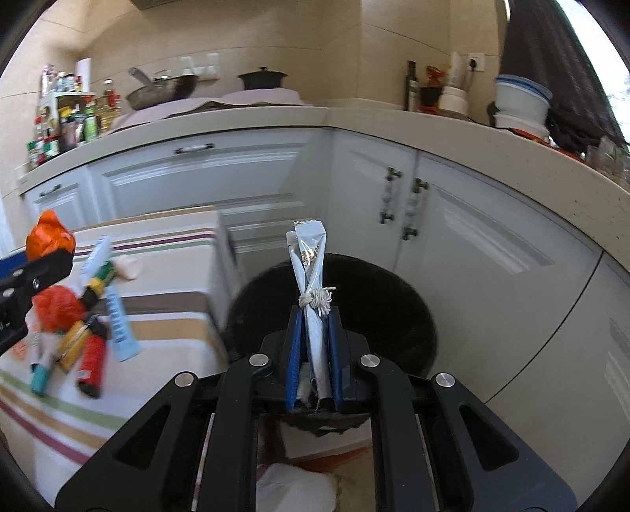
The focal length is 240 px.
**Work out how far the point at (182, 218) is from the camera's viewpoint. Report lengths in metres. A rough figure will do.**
The camera is 0.37 m from the point at (182, 218).

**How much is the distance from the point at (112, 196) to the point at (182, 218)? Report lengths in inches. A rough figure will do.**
The distance is about 19 in.

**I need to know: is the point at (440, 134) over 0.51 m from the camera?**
No.

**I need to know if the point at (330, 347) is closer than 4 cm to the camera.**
No.

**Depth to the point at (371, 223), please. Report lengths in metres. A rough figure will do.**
Roughly 0.57 m from the viewpoint.

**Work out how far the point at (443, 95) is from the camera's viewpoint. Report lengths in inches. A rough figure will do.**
The point at (443, 95) sits about 24 in away.

